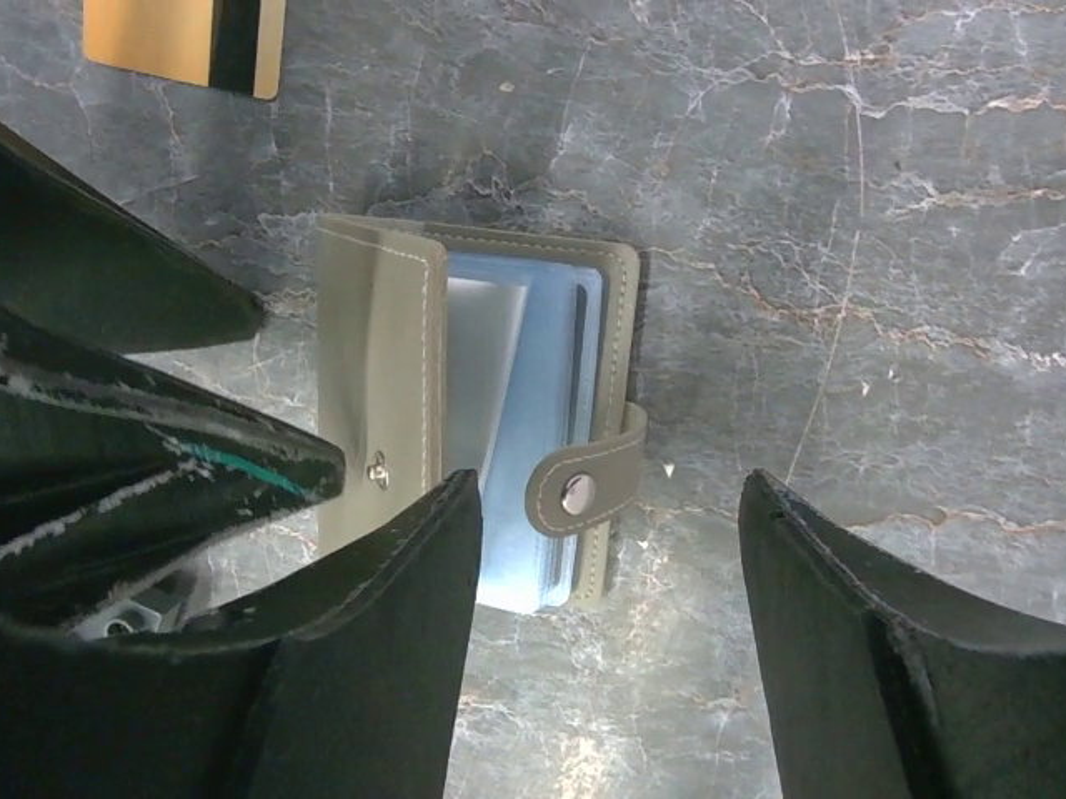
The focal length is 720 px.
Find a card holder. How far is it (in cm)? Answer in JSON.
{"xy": [388, 258], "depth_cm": 14.1}
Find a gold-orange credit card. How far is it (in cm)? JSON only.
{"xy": [207, 42], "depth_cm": 18.6}
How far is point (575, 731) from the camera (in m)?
0.225
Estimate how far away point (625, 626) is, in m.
0.215
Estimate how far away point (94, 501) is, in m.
0.121
